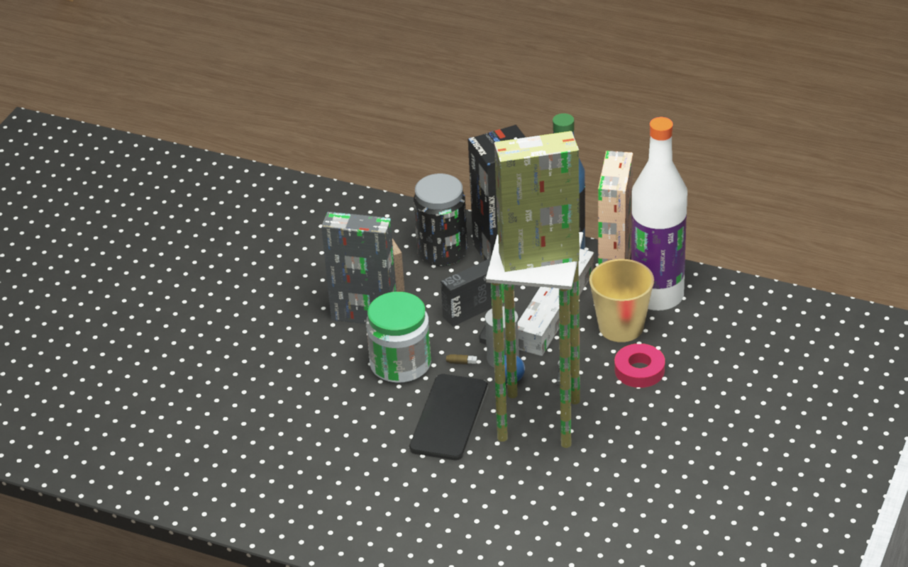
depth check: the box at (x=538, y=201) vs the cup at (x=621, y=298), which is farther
The cup.
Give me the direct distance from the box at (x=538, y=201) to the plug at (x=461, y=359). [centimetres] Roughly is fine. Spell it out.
Forty-two centimetres.
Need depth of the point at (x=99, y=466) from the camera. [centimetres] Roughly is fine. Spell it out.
Two hundred ninety-one centimetres.
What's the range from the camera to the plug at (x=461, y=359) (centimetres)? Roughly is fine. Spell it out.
Three hundred two centimetres.
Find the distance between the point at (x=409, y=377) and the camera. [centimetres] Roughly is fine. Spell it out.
Two hundred ninety-nine centimetres.
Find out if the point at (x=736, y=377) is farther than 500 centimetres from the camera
No.
